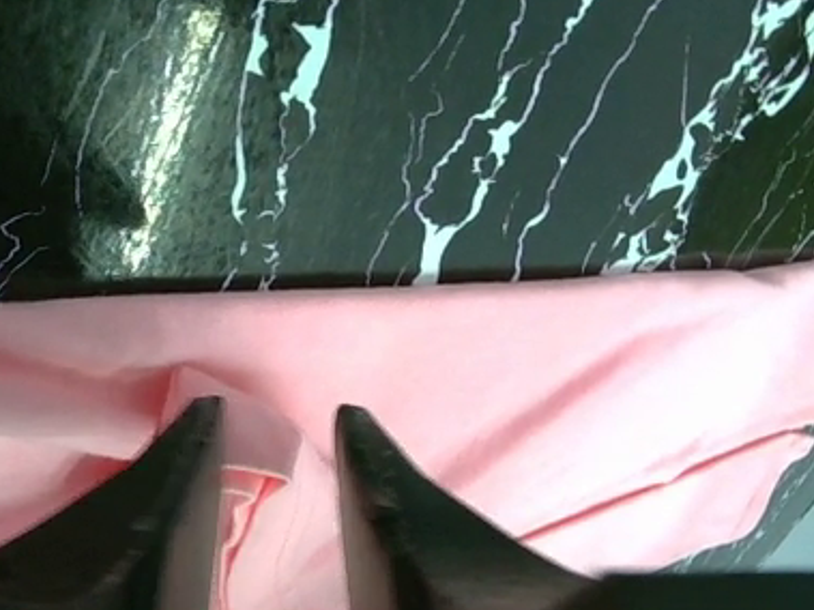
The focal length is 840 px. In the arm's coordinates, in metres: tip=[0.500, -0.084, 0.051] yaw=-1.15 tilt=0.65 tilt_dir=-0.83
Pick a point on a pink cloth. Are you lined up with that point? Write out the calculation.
Pink cloth: pixel (621, 417)
Going straight down, the gripper lands at: (196, 329)
Gap right in the picture ≈ 0.186 m
Gap up in the picture ≈ -0.133 m
Picture right, in the arm's axes = (cos(yaw), sin(yaw)) = (cos(-1.15), sin(-1.15)) = (0.408, -0.913)
Picture up, in the arm's axes = (-sin(yaw), cos(yaw)) = (0.913, 0.408)
Move = gap right * picture right + gap up * picture up = 0.186 * (0.408, -0.913) + (-0.133) * (0.913, 0.408) = (-0.046, -0.224) m
Goal = tip + move = (0.500, -0.084) + (-0.046, -0.224) = (0.454, -0.308) m
Length of the move = sqrt((-0.046)^2 + (-0.224)^2) = 0.229 m
Lined up (within 0.02 m)? 0.229 >= 0.02, so no
